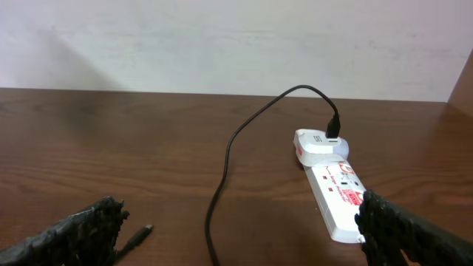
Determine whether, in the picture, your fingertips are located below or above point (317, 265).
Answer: Above.
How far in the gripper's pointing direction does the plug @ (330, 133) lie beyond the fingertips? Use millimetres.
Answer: Approximately 247 mm.
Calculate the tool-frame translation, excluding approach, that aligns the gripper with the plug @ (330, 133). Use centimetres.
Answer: Right: 14.0 cm; down: 7.6 cm.
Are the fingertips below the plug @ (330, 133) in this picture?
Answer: Yes.
